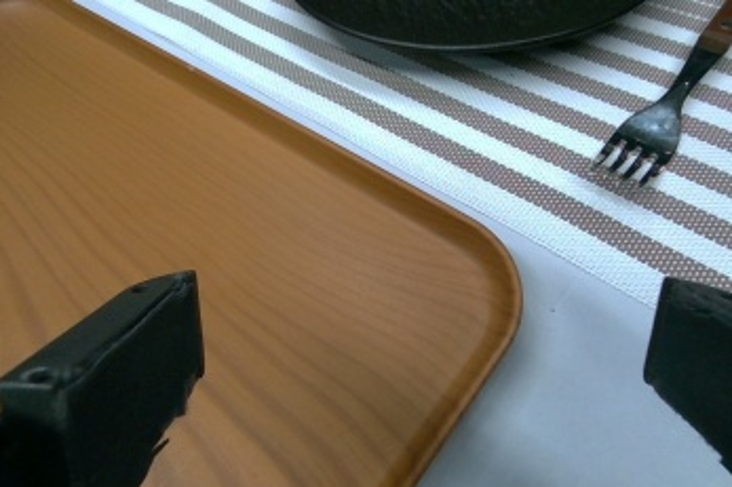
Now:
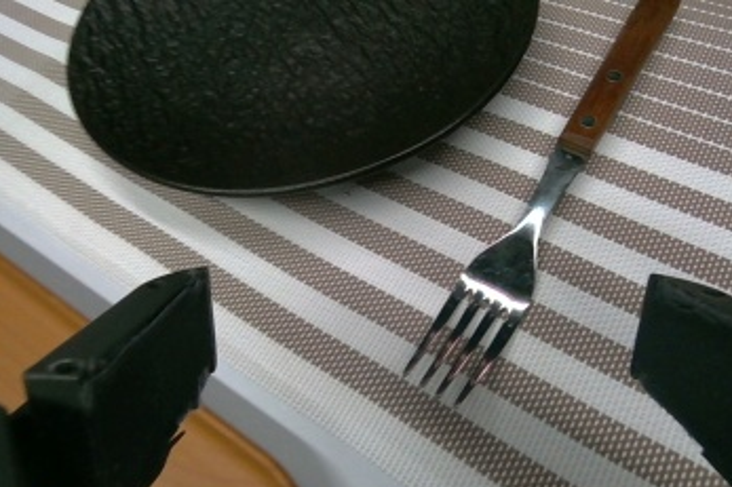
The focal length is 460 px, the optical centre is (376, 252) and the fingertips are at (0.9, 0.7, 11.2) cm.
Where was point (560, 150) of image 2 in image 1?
[697, 50]
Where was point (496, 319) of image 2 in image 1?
[645, 162]
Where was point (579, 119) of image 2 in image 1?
[718, 22]
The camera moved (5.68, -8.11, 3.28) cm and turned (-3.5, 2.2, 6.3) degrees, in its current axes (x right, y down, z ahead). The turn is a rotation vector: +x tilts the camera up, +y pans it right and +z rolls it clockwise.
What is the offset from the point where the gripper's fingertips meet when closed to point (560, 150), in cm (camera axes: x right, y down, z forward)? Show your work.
In image 1: (697, 50)
Lens distortion: small
Without the rotation = (697, 50) rotated by (3.5, -2.2, -6.3) degrees = (655, -13)
Parallax in y = -13 - 150 = -163 px
Pixels from centre = -13 - 252 = -265 px
Depth = (focal length * move down - pixels from centre * move ahead) / parallax = (460 * (-8.11) - (-265) * 3.28) / (-163) = (-3730.6 - (-869.2)) / (-163) = -2861.4 / (-163) = 17.6 cm
Right of the camera = (x - centre x) * depth / focal length = (560 - 376) * 17.6 / 460 = 7.0 cm
Down from the camera = (y - centre y) * depth / focal length = (150 - 252) * 17.6 / 460 = -3.9 cm
From the fingertips = (right, down, depth) - fingertips = (7.0, -3.9, 17.6) - (0.9, 0.7, 11.2) = (6.1, -4.6, 6.4) cm
Between the fingers? no
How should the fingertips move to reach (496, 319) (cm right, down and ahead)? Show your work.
In image 1: (645, 162)
Lens distortion: small
Without the rotation = (645, 162) rotated by (3.5, -2.2, -6.3) degrees = (613, 107)
Parallax in y = 107 - 319 = -212 px
Pixels from centre = 107 - 252 = -145 px
Depth = (focal length * move down - pixels from centre * move ahead) / parallax = (460 * (-8.11) - (-145) * 3.28) / (-212) = (-3730.6 - (-475.6)) / (-212) = -3255 / (-212) = 15.4 cm
Right of the camera = (x - centre x) * depth / focal length = (496 - 376) * 15.4 / 460 = 4.0 cm
Down from the camera = (y - centre y) * depth / focal length = (319 - 252) * 15.4 / 460 = 2.2 cm
From the fingertips = (right, down, depth) - fingertips = (4.0, 2.2, 15.4) - (0.9, 0.7, 11.2) = (3.1, 1.5, 4.2) cm
Between the fingers? no
